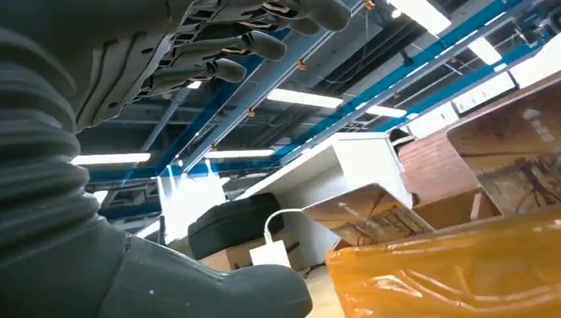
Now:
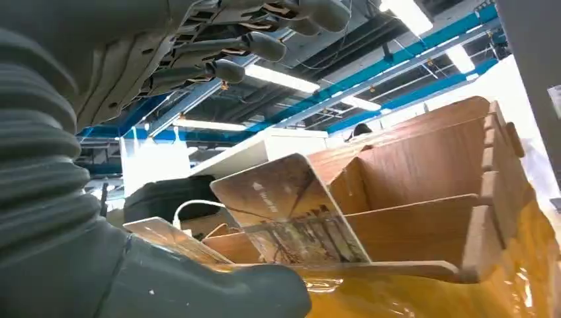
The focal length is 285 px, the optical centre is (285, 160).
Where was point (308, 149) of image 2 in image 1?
[374, 150]
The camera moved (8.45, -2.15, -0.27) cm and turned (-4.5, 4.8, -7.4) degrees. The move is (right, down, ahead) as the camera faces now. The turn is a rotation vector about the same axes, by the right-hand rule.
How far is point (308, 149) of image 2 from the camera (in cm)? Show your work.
Same point in image 1: (374, 150)
Lens distortion: small
Without the rotation = (374, 150) rotated by (4.5, -4.8, 7.4) degrees = (351, 138)
Parallax in x = 351 − 308 = 43 px
Pixels from centre = 351 − 285 = 66 px
Depth = (focal length × move right − pixels from centre × move ahead) / parallax = (285 × 8.45 − 66 × (-0.27)) / 43 = (2408.25 − (-17.82)) / 43 = 2426.07 / 43 = 56.4 cm
